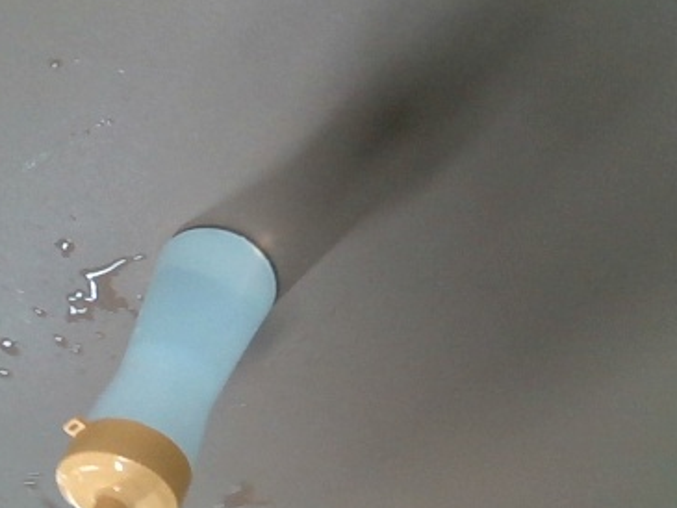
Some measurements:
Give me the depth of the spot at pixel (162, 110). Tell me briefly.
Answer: The spot at pixel (162, 110) sits about 365 mm away.
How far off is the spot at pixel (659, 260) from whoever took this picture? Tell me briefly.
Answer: Somewhere near 374 mm.
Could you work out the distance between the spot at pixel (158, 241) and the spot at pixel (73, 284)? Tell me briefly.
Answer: 71 mm or so.
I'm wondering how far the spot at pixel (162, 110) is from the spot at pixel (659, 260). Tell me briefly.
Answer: About 265 mm.
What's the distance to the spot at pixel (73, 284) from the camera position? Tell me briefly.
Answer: Roughly 440 mm.
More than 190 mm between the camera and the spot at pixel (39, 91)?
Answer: yes
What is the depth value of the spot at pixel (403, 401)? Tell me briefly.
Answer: It's roughly 455 mm from the lens.
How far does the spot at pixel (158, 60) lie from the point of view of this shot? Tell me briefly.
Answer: I'd estimate 350 mm.
